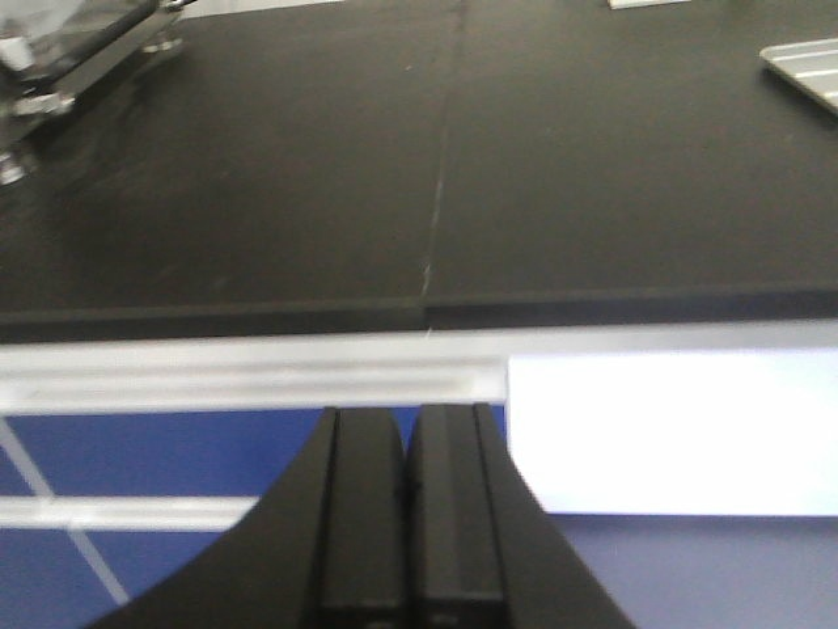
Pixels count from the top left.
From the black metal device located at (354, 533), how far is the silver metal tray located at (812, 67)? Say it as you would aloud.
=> Six hundred eighteen millimetres
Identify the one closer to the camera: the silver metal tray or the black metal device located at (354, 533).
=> The black metal device
